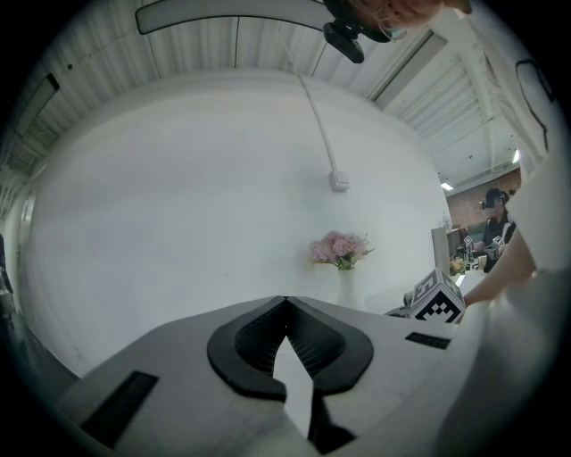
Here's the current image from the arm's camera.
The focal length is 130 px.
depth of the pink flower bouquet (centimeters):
35
